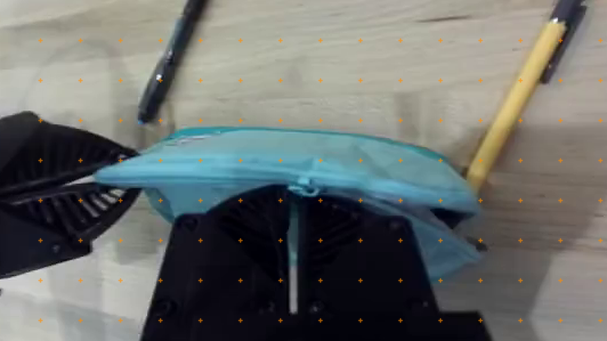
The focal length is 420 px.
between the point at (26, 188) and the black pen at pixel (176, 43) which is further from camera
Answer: The black pen at pixel (176, 43)
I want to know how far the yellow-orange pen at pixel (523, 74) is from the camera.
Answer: 234 millimetres
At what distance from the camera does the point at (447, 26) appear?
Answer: 259 millimetres
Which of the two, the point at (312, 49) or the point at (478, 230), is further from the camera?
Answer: The point at (312, 49)
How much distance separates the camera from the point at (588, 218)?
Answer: 229 millimetres
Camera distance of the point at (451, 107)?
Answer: 257 millimetres
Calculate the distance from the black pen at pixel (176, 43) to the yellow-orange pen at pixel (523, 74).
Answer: 251 millimetres
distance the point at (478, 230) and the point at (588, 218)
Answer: 54 millimetres
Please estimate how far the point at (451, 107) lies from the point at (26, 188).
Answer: 254 millimetres
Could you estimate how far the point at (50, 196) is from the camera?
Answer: 236 millimetres
